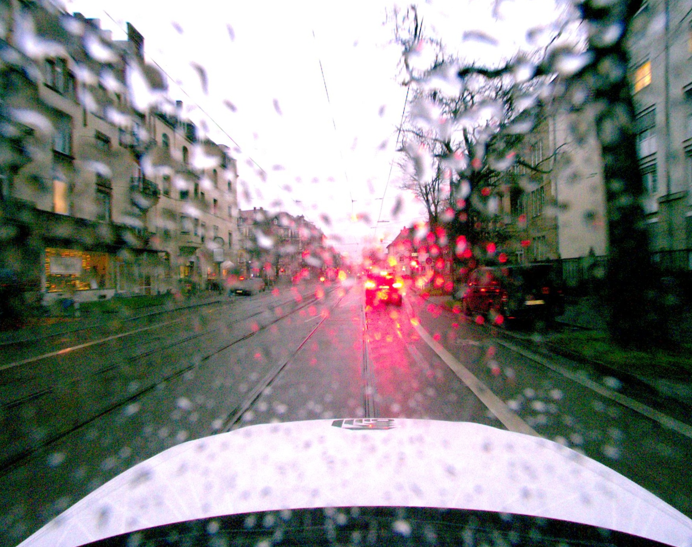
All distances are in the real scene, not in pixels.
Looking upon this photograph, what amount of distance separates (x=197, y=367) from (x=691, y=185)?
2169 centimetres

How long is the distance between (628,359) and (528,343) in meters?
2.92

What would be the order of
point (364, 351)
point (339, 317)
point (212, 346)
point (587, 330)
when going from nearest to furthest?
point (364, 351)
point (212, 346)
point (587, 330)
point (339, 317)

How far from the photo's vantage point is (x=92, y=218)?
81.4 ft

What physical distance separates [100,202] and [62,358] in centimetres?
2277

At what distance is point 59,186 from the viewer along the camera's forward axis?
24.7 meters

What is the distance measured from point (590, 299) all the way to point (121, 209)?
2927 centimetres

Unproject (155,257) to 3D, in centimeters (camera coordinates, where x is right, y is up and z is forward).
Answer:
(-1565, 130, 3208)

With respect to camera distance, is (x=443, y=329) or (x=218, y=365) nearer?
(x=218, y=365)

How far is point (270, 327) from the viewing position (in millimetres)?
11417

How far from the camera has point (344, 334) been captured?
9.98 m

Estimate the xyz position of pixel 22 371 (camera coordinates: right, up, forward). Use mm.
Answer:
(-5648, -1687, 6902)

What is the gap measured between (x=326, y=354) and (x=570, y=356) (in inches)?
184

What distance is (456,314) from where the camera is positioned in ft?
50.5

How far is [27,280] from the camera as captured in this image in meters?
20.0

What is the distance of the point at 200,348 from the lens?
851 cm

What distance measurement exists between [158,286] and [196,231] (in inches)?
297

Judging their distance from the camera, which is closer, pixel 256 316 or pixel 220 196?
pixel 256 316

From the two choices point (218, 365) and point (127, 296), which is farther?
point (127, 296)

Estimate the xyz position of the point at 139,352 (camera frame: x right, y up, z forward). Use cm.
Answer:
(-432, -164, 819)

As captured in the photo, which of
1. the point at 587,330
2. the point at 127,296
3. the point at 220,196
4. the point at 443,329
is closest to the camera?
the point at 587,330

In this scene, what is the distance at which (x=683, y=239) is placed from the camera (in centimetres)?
1726

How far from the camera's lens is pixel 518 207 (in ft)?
120
